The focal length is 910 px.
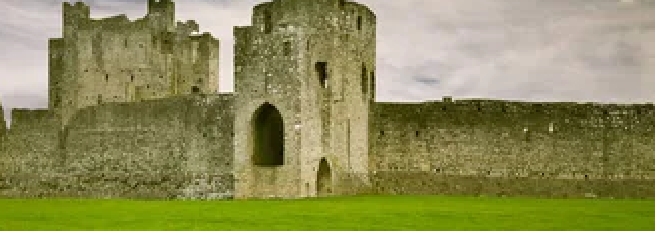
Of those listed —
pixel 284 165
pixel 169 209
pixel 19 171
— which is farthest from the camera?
pixel 19 171

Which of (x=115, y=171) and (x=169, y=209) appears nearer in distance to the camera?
(x=169, y=209)

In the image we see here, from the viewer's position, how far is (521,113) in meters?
32.1

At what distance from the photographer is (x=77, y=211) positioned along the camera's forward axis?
22.4 meters

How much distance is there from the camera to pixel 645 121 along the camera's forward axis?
3235 cm

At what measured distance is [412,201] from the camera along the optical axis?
2654 cm

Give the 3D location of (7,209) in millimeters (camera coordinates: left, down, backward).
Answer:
(8483, 2516, -23576)

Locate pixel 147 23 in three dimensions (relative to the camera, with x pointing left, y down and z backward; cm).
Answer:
(946, -487, -4733)

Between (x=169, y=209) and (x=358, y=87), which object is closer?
(x=169, y=209)

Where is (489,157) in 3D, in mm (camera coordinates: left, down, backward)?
(-5487, 1434, -31897)

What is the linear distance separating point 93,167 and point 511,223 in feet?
60.6

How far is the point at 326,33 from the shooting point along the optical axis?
29.7 meters

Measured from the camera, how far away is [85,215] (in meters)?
21.0

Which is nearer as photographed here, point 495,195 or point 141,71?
point 495,195

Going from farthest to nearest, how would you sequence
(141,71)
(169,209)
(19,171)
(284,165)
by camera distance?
(141,71) → (19,171) → (284,165) → (169,209)

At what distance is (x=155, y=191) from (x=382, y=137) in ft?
26.5

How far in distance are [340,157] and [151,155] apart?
21.3 feet

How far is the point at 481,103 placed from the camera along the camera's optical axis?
32.3 meters

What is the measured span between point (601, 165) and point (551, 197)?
2.34 meters

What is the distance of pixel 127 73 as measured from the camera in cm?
4683

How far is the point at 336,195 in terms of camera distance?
29.2 metres

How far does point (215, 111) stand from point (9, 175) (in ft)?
34.6

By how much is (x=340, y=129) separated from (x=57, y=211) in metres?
10.7
